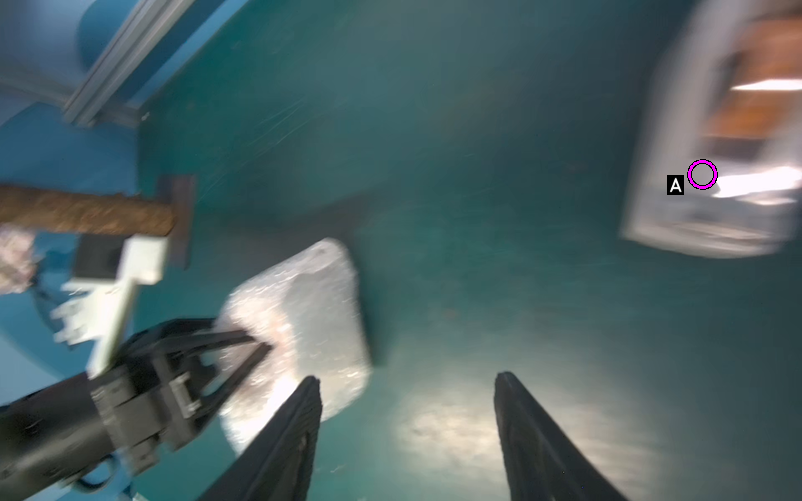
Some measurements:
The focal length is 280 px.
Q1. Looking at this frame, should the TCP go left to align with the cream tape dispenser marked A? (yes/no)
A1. no

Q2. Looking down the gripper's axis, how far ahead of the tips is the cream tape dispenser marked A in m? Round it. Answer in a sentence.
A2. Along where the gripper points, the separation between its tips and the cream tape dispenser marked A is 0.07 m.

